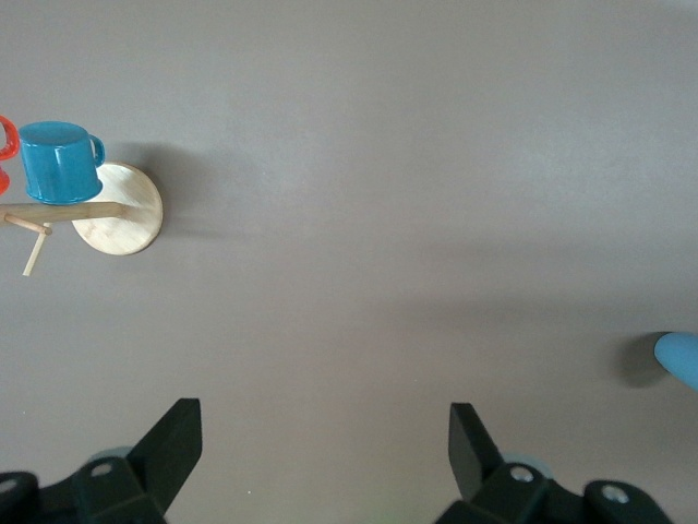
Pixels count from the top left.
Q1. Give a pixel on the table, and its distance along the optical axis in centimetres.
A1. (x=324, y=443), 66 centimetres

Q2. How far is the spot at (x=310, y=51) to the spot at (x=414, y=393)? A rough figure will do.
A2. 51 centimetres.

